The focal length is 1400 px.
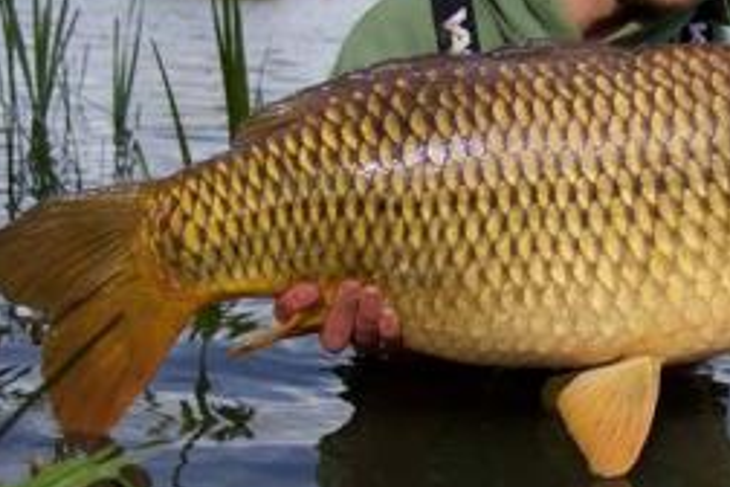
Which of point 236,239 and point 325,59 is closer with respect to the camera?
point 236,239

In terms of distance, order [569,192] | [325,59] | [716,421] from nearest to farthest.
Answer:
[569,192]
[716,421]
[325,59]

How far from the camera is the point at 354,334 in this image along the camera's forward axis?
2.20m

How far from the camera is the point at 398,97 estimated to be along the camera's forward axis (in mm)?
2092

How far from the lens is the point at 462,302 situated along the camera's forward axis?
207cm

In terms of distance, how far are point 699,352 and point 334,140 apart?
2.08ft

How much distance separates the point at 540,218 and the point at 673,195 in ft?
0.65

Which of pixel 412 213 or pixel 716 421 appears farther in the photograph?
pixel 716 421

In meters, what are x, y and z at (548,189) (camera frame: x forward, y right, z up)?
(2.02, 0.27, 0.08)

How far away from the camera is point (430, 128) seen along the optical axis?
206cm

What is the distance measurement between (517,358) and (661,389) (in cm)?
62

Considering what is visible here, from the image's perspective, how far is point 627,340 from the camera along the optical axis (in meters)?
2.05

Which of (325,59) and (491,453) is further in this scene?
(325,59)

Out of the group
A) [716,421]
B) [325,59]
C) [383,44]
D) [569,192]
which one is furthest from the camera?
[325,59]

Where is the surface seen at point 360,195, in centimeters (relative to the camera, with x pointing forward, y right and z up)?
(207, -1, 7)

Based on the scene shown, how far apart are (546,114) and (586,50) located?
15cm

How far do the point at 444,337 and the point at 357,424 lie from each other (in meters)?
0.41

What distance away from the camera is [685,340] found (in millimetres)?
2050

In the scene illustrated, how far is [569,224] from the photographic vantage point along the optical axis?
202 centimetres

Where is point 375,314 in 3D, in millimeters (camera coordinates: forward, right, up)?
(2121, 16, -106)

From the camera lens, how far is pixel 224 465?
2.22m

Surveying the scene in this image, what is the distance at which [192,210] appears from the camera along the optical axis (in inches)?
82.1

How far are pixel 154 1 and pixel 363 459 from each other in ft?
95.7
